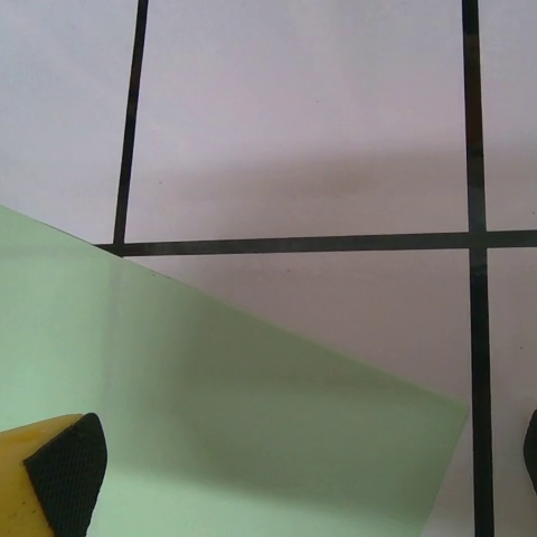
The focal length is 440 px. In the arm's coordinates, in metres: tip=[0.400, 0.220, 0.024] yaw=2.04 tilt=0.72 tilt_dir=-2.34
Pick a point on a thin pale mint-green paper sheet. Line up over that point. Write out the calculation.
Thin pale mint-green paper sheet: pixel (246, 431)
Going straight down, the gripper lands at: (330, 427)
Offset right in the image ≈ -0.022 m
Offset up in the image ≈ -0.001 m
Image right, in the arm's axes = (cos(yaw), sin(yaw)) = (cos(2.04), sin(2.04)) = (-0.452, 0.892)
Image up, in the arm's axes = (-sin(yaw), cos(yaw)) = (-0.892, -0.452)
Move = offset right × image right + offset up × image up = -0.022 × (-0.452, 0.892) + (-0.001) × (-0.892, -0.452) = (0.011, -0.019) m
Target = tip + move = (0.400, 0.220) + (0.011, -0.019) = (0.411, 0.201) m
Distance to move = √(0.011² + (-0.019)²) = 0.022 m
Lined up before the move (within 0.02 m)? 0.022 ≥ 0.02, so no
